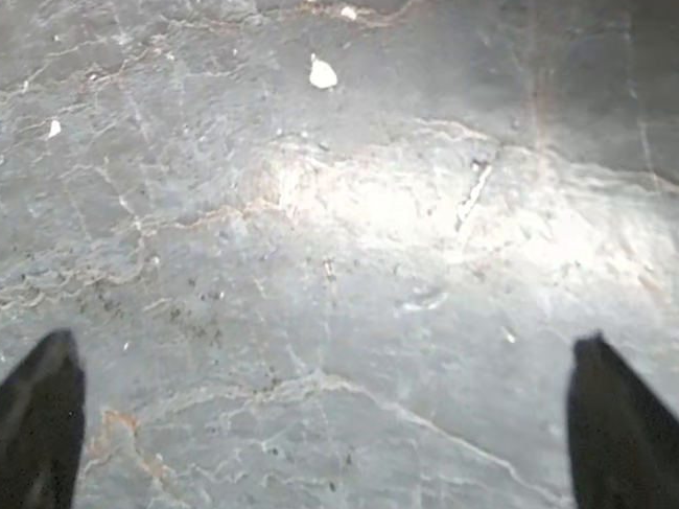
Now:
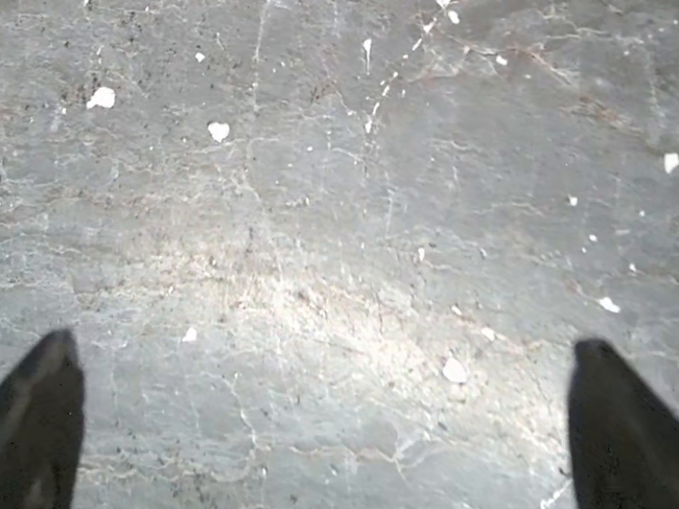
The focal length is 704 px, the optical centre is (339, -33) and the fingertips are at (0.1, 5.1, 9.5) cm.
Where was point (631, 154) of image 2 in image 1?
out of view
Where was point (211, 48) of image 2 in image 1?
out of view
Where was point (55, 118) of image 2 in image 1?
out of view
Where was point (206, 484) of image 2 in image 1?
[107, 290]
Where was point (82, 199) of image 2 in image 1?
out of view
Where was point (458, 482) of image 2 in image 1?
[357, 212]
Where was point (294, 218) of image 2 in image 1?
out of view
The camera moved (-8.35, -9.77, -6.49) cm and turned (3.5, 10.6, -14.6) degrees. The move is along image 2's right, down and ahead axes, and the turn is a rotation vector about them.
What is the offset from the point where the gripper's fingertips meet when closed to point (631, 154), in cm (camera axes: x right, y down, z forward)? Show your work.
In image 1: out of view, so can't triangulate
Estimated depth ≈ 22.9 cm
Right of the camera ≈ 9.5 cm
Down from the camera ≈ 5.7 cm
From the fingertips = (right, down, depth) − fingertips = (9.5, 5.7, 22.9) − (0.1, 5.1, 9.5) = (9.4, 0.6, 13.4) cm
Is that point where the fingertips would close? no
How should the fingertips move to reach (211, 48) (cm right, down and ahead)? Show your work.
In image 1: out of view, so can't triangulate
Estimated depth ≈ 26.8 cm
Right of the camera ≈ -4.9 cm
Down from the camera ≈ 2.9 cm
From the fingertips = (right, down, depth) − fingertips = (-4.9, 2.9, 26.8) − (0.1, 5.1, 9.5) = (-5.0, -2.2, 17.3) cm
Is that point where the fingertips would close? no
